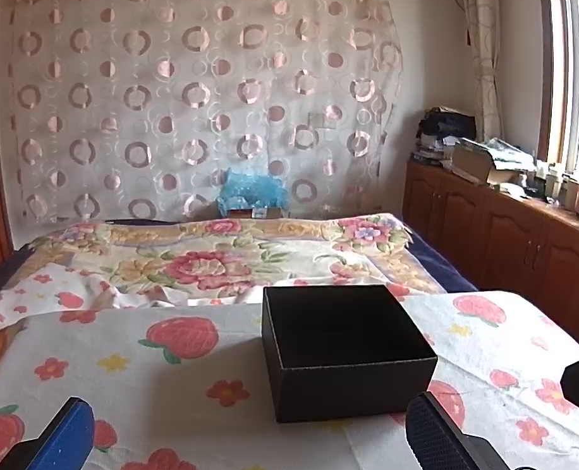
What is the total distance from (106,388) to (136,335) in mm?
87

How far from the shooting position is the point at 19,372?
11.52 inches

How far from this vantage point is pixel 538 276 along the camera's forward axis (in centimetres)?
136.7

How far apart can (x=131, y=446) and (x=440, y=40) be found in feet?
8.675

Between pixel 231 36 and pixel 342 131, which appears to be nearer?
pixel 231 36

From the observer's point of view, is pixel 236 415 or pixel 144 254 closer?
pixel 236 415

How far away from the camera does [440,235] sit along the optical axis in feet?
6.850

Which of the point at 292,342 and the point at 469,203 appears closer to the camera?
the point at 292,342

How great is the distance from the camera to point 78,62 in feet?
5.743

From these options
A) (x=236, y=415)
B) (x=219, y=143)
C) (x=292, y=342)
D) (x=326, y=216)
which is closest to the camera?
(x=236, y=415)

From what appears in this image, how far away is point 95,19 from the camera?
1699mm

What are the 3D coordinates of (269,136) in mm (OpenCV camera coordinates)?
(-106, -568, 2180)

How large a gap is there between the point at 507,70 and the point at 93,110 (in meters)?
2.344

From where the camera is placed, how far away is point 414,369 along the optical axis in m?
0.279

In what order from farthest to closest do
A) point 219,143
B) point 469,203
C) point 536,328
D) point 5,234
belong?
point 219,143
point 469,203
point 5,234
point 536,328

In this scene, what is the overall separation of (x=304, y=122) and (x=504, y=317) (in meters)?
1.883

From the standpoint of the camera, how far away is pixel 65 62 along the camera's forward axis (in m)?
1.727

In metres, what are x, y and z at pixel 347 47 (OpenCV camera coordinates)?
(0.355, -1.094, 2.063)

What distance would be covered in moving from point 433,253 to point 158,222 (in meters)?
1.074

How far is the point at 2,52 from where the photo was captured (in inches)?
62.42

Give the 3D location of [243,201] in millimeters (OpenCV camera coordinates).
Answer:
(-252, -187, 2122)

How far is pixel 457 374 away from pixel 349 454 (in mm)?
157

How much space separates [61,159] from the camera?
1891 millimetres
